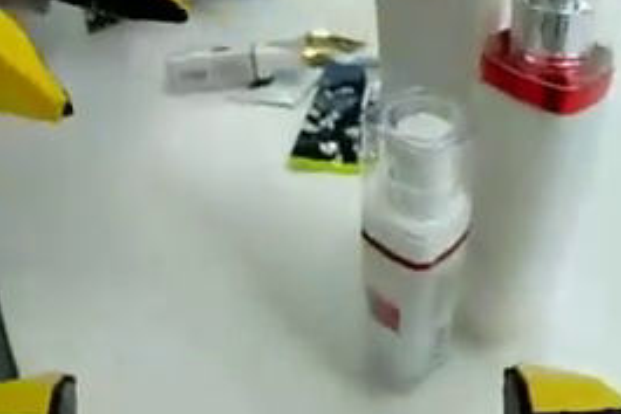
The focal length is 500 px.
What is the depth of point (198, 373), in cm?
20.9
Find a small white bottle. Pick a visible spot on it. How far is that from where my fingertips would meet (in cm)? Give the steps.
Where the fingertips would meet: at (329, 365), depth ≈ 12.8 cm
Small white bottle: at (415, 216), depth ≈ 13.6 cm
Forward = object depth - fingertip depth = 13.6 - 12.8 = 0.8 cm
Right of the fingertips ≈ 2.4 cm
Down from the fingertips ≈ -4.0 cm
Distance = sqrt(forward^2 + right^2 + down^2) = sqrt(0.8^2 + 2.4^2 + (-4.0)^2) = 4.7 cm
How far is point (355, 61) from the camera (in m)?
0.42
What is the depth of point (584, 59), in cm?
12.4
